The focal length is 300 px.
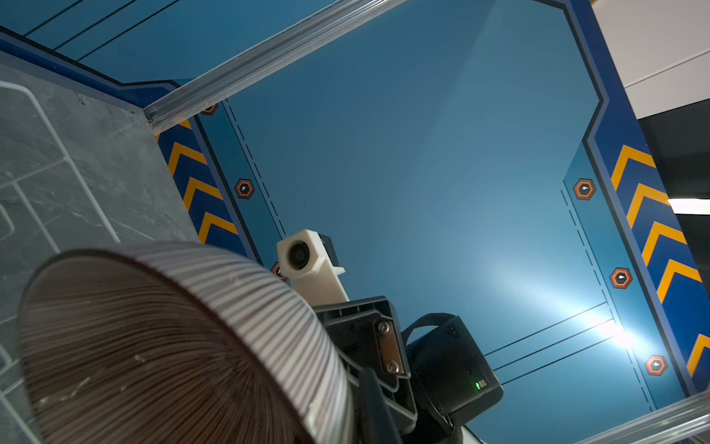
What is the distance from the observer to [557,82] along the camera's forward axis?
63.0cm

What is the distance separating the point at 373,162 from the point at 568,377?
0.611 meters

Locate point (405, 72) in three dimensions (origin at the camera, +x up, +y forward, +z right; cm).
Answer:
(30.4, 64.0, 10.8)

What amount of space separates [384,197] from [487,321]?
13.48 inches

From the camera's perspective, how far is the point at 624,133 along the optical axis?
63.1 centimetres

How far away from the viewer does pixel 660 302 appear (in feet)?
2.125

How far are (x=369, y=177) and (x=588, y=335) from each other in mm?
569

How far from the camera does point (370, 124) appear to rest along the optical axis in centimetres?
65.0

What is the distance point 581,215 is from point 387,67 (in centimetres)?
50.8

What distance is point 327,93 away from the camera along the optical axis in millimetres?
649

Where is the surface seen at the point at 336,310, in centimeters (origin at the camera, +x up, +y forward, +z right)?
(-4.3, 15.5, -1.0)

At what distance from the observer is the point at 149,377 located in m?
0.113

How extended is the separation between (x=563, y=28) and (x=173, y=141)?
877 millimetres

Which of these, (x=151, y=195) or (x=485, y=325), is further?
(x=485, y=325)

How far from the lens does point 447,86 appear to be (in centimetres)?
63.9

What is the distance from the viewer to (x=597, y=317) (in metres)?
0.653

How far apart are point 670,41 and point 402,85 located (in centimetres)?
130.3

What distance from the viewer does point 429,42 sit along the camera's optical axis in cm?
63.5

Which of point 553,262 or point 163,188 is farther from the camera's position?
point 553,262

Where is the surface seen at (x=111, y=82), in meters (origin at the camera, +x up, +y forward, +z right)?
(0.238, 0.521, -0.445)

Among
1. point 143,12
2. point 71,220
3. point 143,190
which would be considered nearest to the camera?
point 71,220

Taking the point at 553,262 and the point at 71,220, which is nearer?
the point at 71,220

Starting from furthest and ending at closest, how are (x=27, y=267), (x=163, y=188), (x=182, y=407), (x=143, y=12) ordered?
(x=163, y=188) → (x=143, y=12) → (x=27, y=267) → (x=182, y=407)
